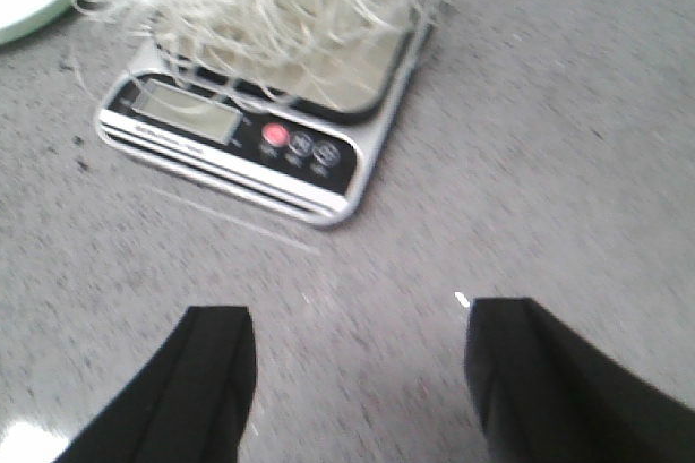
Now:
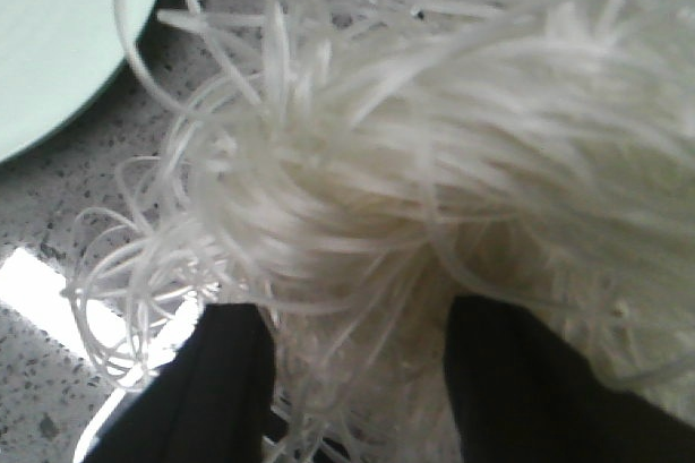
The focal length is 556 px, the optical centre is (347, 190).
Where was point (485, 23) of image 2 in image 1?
out of view
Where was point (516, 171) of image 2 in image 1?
out of view
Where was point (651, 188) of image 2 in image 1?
out of view
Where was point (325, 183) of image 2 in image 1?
out of view
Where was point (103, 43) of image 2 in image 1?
out of view
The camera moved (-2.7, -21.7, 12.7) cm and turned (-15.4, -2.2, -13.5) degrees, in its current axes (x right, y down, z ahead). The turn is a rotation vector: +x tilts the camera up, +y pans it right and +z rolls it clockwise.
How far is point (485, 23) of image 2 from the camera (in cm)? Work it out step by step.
Same point in image 1: out of view, so can't triangulate
Estimated depth: about 11.5 cm
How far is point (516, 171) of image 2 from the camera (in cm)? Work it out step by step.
Same point in image 1: out of view, so can't triangulate
Estimated depth: about 10.5 cm
